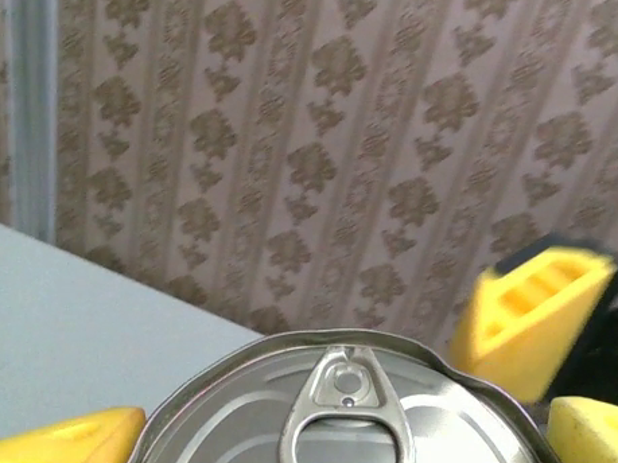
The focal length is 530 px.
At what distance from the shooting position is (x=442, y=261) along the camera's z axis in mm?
710

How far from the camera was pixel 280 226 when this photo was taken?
2.453ft

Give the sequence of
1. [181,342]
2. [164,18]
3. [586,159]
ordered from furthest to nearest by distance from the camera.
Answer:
[164,18] → [586,159] → [181,342]

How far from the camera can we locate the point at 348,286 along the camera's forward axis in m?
0.76

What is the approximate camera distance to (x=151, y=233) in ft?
2.66

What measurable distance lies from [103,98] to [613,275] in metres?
0.71

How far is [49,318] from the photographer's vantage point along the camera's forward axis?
28.1 centimetres

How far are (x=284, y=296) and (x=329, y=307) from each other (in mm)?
70

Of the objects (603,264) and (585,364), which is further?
(585,364)

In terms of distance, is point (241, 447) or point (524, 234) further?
point (524, 234)

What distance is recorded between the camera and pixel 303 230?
0.74 meters

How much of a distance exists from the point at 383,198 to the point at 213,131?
24.4 centimetres

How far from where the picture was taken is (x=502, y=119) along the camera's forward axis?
0.61m

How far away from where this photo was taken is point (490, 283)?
161 mm

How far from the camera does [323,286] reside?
0.77 m

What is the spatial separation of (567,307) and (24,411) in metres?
0.22

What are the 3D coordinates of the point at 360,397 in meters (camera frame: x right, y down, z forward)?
(0.009, 0.029, 0.090)

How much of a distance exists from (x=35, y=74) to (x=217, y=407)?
76.0cm

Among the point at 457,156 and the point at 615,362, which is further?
the point at 457,156

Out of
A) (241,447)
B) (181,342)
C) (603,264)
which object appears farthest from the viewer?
(181,342)

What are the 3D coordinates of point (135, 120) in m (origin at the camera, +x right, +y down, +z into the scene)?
(-0.238, -0.152, 0.734)

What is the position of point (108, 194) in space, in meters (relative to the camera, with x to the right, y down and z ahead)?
(-0.299, -0.055, 0.801)
